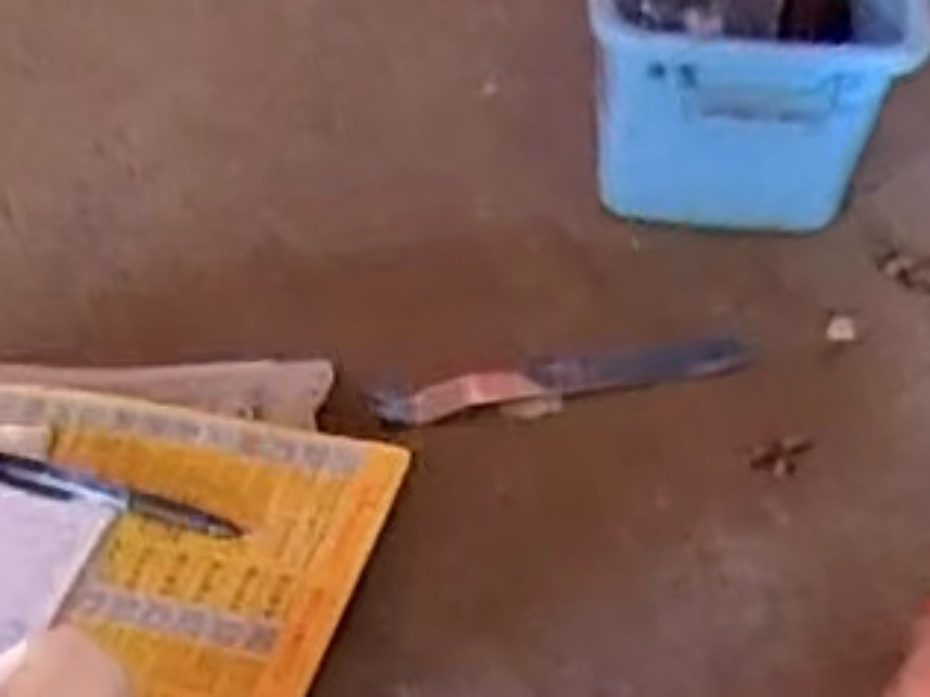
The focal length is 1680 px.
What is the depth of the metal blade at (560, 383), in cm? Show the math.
Edge pixels: (371, 416), (750, 352)
Actual size ~ 22.2 cm
Size in the image = sqrt((750 - 371)**2 + (416 - 352)**2) = 384 px
Distance = focal length * actual size / size in the image = 1680 * 22.2 / 384 = 97.1 cm
